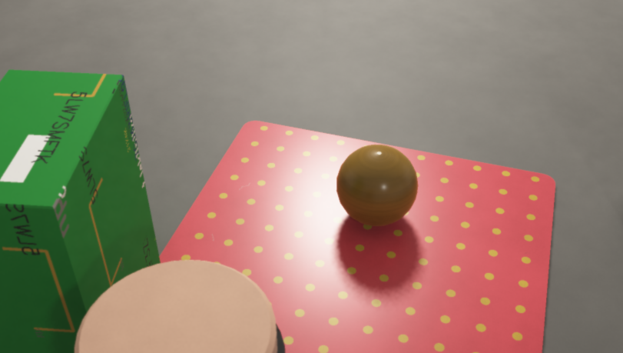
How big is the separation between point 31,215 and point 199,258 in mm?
196

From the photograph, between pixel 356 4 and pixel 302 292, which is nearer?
pixel 302 292

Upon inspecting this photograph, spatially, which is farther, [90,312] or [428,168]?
[428,168]

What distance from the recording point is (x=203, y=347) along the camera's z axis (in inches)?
10.59

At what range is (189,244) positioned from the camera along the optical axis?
19.68 inches

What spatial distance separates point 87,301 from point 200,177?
0.738 feet

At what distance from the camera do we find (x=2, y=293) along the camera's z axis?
0.34m

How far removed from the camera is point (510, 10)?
0.77m

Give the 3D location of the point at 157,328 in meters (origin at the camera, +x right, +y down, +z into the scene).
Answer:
(-0.058, 0.058, 0.276)

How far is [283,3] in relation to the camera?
778 mm

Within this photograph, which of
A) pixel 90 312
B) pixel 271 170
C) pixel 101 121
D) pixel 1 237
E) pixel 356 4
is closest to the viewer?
pixel 90 312

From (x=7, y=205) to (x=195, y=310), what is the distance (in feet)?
0.30

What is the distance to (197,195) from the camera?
542 mm

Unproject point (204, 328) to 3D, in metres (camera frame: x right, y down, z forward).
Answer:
(-0.041, 0.058, 0.275)

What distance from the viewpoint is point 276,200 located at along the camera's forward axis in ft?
1.75

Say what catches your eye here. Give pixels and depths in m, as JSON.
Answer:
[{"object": "ball", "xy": [376, 184], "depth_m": 0.476}]

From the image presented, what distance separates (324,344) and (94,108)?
19.4 centimetres

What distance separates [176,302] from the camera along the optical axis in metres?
0.28
